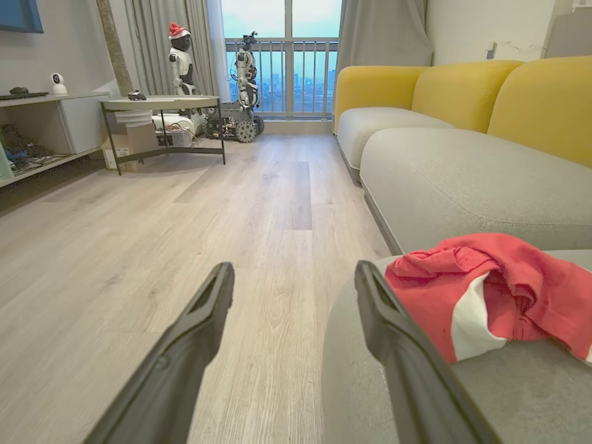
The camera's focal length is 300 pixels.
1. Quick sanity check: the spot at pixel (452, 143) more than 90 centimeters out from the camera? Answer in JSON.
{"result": true}
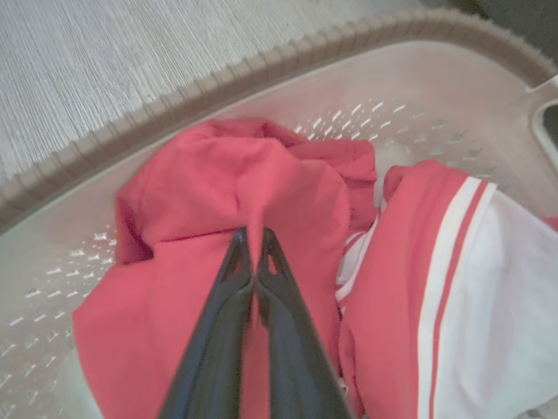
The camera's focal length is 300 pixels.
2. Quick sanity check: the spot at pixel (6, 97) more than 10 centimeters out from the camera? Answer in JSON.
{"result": true}
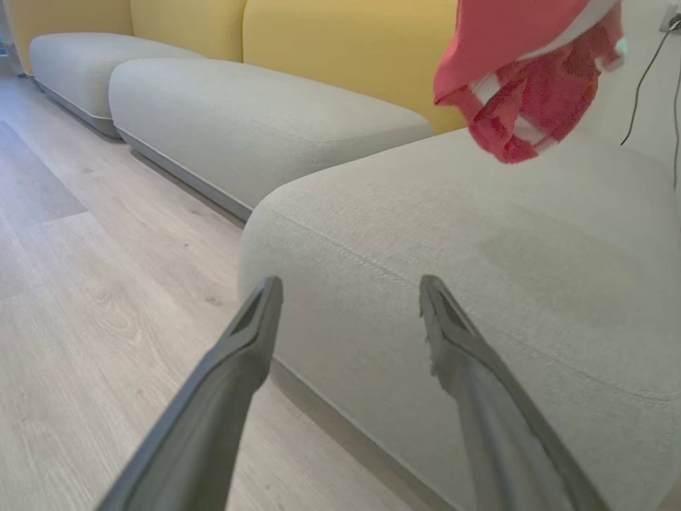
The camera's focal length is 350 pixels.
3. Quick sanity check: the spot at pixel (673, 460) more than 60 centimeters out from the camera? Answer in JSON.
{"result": false}
